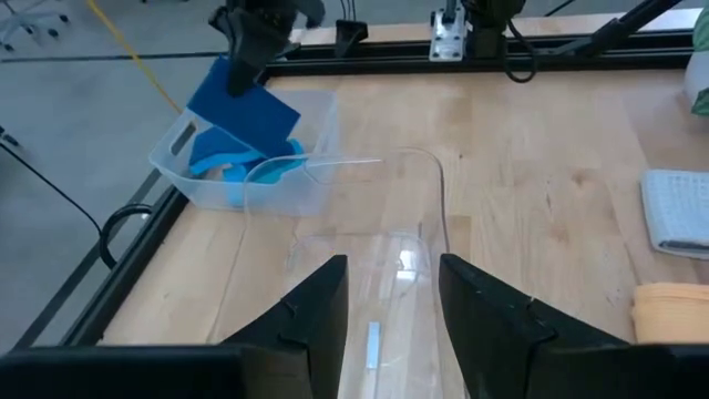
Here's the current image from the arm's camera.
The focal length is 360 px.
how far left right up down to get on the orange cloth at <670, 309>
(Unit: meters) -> 0.223 metres right; 0.110 metres down.
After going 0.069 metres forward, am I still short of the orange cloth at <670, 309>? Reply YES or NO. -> YES.
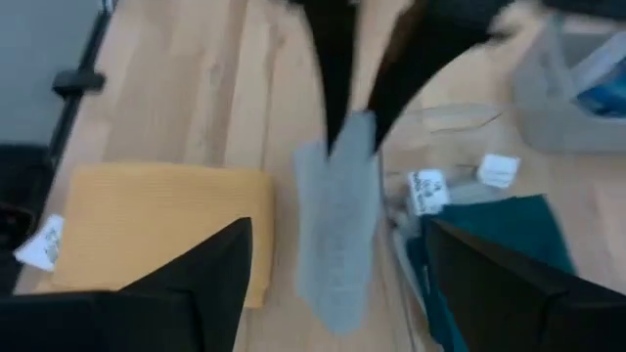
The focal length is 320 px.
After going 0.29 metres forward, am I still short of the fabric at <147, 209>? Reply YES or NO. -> NO.
